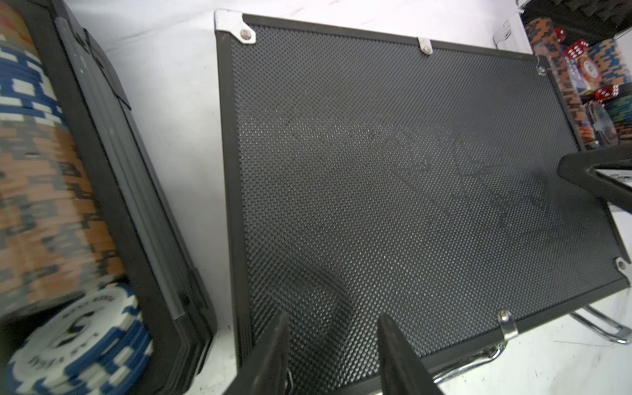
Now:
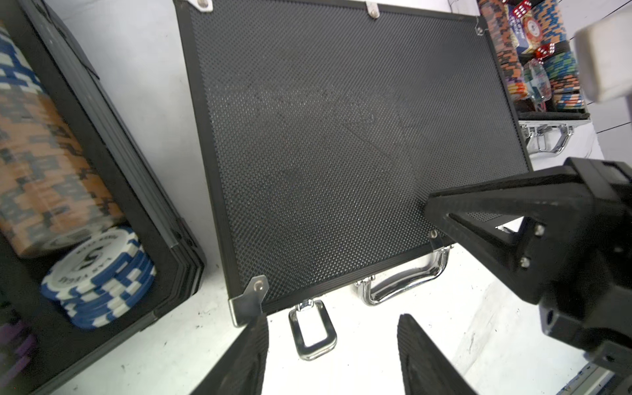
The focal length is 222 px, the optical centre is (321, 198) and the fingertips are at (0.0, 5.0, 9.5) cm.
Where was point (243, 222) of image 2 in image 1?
[267, 292]
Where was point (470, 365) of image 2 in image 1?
out of view
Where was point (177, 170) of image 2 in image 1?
[197, 207]
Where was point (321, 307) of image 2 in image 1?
out of view
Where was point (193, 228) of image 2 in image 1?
[207, 280]
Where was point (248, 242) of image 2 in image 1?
[270, 320]
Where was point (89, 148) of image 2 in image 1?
[100, 189]
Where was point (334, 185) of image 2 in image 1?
[380, 245]
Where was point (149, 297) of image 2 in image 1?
[139, 386]
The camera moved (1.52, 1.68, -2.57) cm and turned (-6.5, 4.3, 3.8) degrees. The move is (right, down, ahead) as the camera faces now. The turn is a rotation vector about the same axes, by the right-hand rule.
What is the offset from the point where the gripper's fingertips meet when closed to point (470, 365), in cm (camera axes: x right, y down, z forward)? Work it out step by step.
In image 1: out of view, so can't triangulate
Depth by eye ≈ 23.7 cm
Right of the camera ≈ 16.0 cm
Down from the camera ≈ 16.9 cm
Offset = (right, down, depth) - fingertips = (16.0, 16.9, 23.7) - (0.0, 5.0, 9.5) = (16.0, 11.9, 14.2) cm
Between the fingers? no
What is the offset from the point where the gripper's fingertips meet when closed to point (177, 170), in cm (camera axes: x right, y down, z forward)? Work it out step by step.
In image 1: (197, 207)
Lens distortion: small, but non-square pixels can throw off triangulation
Depth by eye ≈ 17.2 cm
Right of the camera = (x - centre x) * depth / focal length = (177 - 321) * 17.2 / 222 = -11.2 cm
Down from the camera = (y - centre y) * depth / focal length = (170 - 198) * 17.2 / 222 = -2.2 cm
Offset = (right, down, depth) - fingertips = (-11.2, -2.2, 17.2) - (0.0, 5.0, 9.5) = (-11.2, -7.2, 7.7) cm
Between the fingers? no
